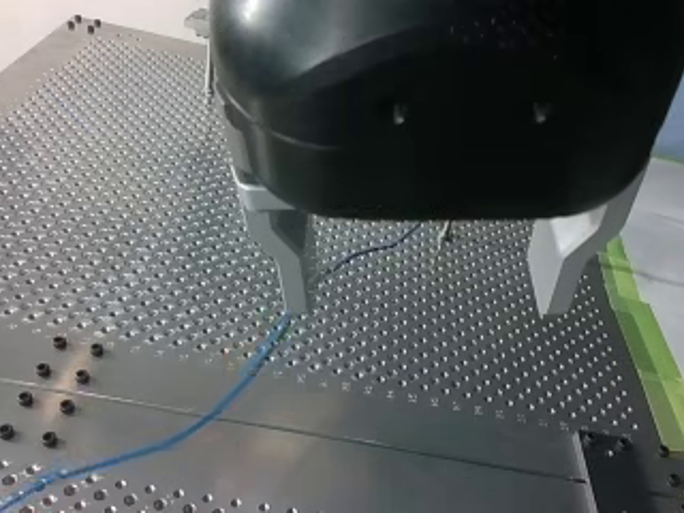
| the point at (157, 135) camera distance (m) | 0.83 |
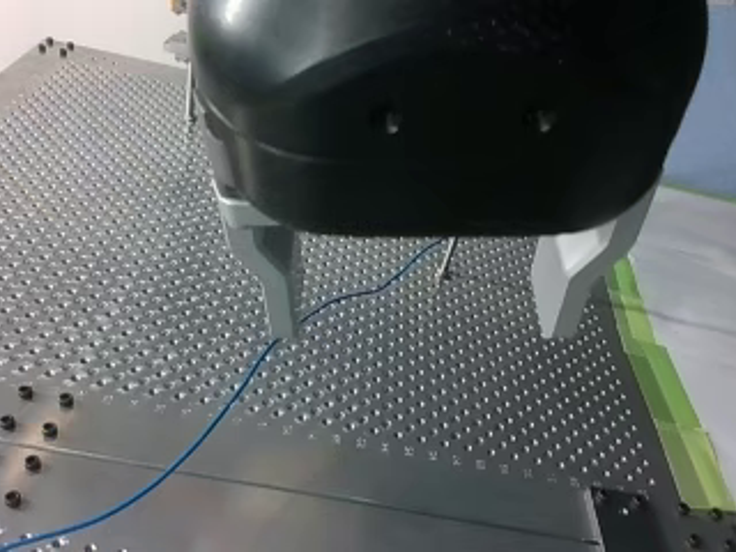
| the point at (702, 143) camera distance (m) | 1.26 |
